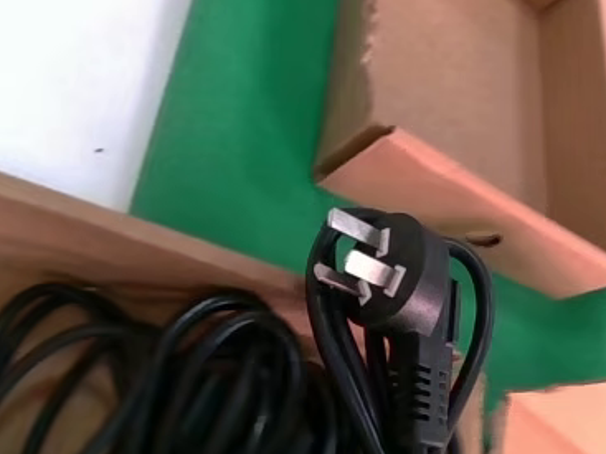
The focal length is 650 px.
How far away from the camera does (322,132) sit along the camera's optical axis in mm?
303

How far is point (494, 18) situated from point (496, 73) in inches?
1.91

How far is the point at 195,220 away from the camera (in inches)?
10.17

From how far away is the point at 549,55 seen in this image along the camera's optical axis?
0.444 m

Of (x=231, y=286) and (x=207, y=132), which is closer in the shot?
(x=231, y=286)

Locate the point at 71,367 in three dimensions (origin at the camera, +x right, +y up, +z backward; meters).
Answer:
(-0.072, -0.044, -0.212)

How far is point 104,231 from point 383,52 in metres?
0.222

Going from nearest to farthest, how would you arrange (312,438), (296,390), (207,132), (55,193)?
(55,193), (296,390), (312,438), (207,132)

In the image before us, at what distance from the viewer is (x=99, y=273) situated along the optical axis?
0.691 ft

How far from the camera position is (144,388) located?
0.609ft

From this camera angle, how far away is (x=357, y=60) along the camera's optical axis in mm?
283

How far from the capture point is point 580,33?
42.7cm

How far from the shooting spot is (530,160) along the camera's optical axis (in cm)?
39.7

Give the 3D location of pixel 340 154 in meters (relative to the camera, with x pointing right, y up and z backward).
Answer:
(0.017, 0.031, -0.281)

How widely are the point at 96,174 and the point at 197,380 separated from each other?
96 mm

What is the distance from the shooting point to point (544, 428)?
277 millimetres

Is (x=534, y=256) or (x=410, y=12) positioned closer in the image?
(x=534, y=256)

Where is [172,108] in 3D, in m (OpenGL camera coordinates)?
(-0.052, 0.048, -0.273)

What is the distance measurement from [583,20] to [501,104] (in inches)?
3.82

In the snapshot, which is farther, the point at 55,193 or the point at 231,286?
the point at 231,286

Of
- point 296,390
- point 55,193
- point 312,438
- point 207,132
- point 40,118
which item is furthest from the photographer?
point 207,132

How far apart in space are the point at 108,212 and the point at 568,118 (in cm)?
32.2

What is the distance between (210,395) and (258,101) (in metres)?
0.146
